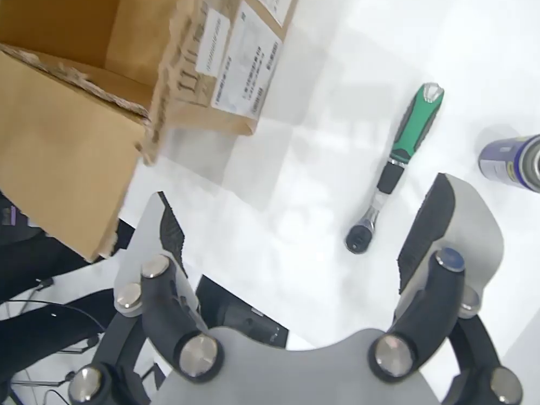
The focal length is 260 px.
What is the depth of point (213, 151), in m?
0.373
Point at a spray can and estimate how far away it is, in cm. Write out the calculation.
Pixel: (532, 164)
Opposite edges: (530, 191), (533, 135)
Size in pixels = √((533 - 530)² + (191 - 135)²) = 56 px
Physical size ≈ 4.0 cm
Distance = focal length · physical size / size in pixels = 260 · 4.0 / 56 = 18.6 cm
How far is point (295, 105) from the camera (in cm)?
32.9
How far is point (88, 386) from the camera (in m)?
0.061
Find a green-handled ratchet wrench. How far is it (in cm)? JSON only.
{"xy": [403, 161], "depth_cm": 27.6}
